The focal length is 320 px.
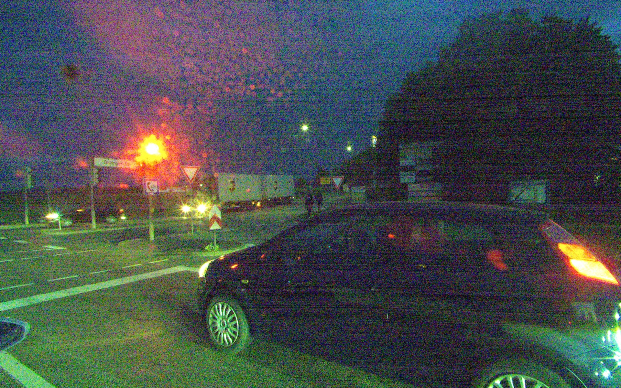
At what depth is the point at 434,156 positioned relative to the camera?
85.6ft

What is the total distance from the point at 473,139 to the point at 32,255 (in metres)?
22.2

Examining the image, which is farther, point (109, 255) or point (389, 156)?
point (389, 156)

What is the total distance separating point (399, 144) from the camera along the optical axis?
82.1 feet

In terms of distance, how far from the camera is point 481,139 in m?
18.7

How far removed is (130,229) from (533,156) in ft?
81.0

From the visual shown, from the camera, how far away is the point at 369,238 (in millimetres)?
2739

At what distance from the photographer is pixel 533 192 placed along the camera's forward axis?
744 inches

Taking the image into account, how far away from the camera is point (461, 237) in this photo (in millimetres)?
2179

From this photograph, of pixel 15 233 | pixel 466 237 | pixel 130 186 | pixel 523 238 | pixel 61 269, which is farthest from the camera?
pixel 15 233

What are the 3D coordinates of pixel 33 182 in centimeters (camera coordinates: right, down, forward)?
(-1863, -110, 2132)

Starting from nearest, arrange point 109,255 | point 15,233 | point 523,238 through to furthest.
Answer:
1. point 523,238
2. point 109,255
3. point 15,233

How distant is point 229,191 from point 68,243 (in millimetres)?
20596

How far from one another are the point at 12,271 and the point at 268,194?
32708 millimetres

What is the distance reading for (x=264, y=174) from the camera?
129 feet

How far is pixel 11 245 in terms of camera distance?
1123 centimetres

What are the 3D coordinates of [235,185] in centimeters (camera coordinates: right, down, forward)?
(-794, -149, 3338)

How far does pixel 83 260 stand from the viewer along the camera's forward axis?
829 cm

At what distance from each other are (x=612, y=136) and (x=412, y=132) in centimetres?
1152

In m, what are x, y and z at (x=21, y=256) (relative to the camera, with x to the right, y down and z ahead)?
(-8.11, 1.52, 8.90)

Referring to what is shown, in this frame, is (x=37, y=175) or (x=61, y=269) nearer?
(x=61, y=269)

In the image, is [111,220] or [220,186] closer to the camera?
[111,220]

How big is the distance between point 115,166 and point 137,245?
9429mm
